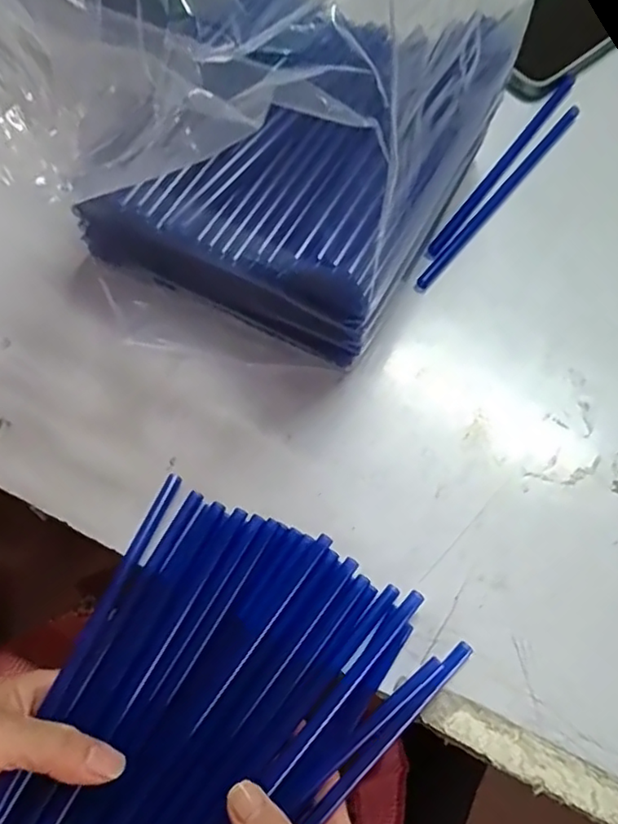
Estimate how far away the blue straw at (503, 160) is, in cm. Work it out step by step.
Edges: (571, 77), (428, 257)
Actual size ~ 17.6 cm
Size in pixels = sqrt((571 - 428)**2 + (257 - 77)**2) = 230 px
Focal length ~ 600 px
Distance = focal length * actual size / size in pixels = 600 * 17.6 / 230 = 45.9 cm
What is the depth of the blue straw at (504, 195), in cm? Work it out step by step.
Edges: (577, 107), (416, 291)
Actual size ~ 18.4 cm
Size in pixels = sqrt((577 - 416)**2 + (291 - 107)**2) = 244 px
Distance = focal length * actual size / size in pixels = 600 * 18.4 / 244 = 45.2 cm
